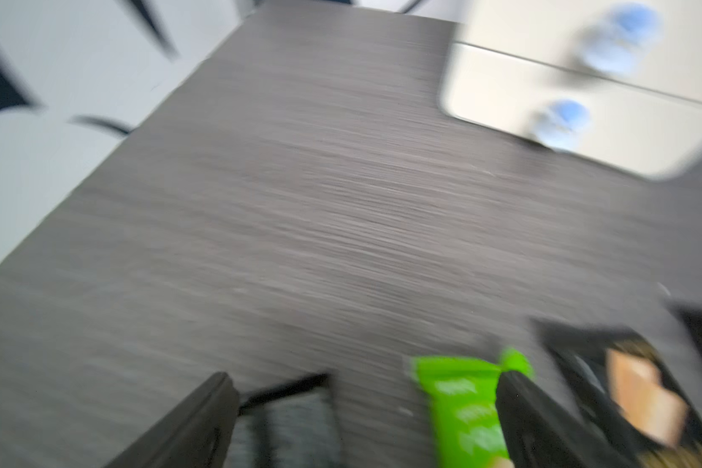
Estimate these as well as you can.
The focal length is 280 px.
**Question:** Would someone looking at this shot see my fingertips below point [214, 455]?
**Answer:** no

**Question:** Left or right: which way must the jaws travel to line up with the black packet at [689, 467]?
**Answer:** right

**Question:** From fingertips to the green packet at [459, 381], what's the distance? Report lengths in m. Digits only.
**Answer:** 0.058

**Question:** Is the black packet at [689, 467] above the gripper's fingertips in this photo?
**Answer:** no

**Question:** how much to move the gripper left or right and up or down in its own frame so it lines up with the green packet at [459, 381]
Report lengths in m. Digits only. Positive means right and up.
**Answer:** 0.046, -0.027

